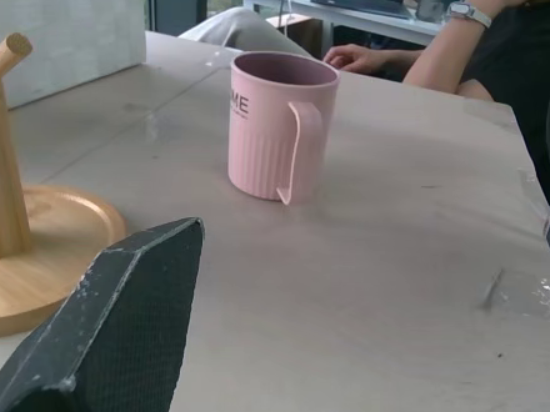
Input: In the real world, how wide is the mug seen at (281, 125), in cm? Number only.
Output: 7.2
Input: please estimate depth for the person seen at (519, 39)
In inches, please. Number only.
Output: 32.3
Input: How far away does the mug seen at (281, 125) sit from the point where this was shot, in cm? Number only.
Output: 33.9
